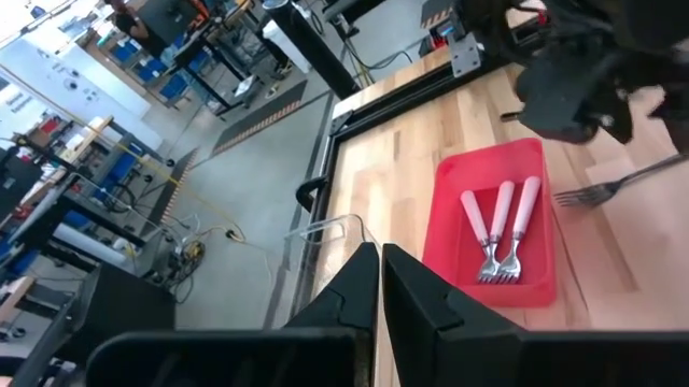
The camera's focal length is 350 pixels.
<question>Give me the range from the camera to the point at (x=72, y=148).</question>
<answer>Somewhere near 148.2in.</answer>
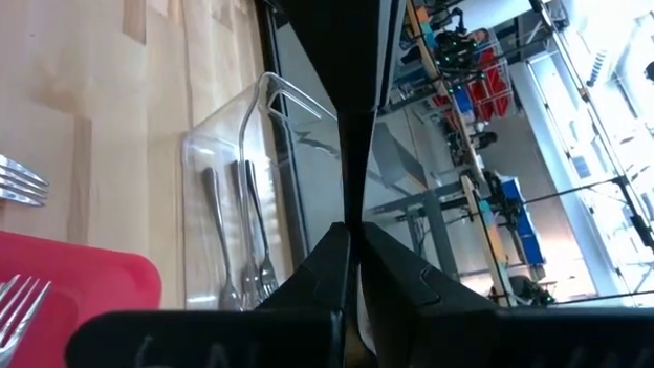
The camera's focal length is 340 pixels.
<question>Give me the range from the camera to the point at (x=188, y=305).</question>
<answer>Somewhere near 10.9in.</answer>
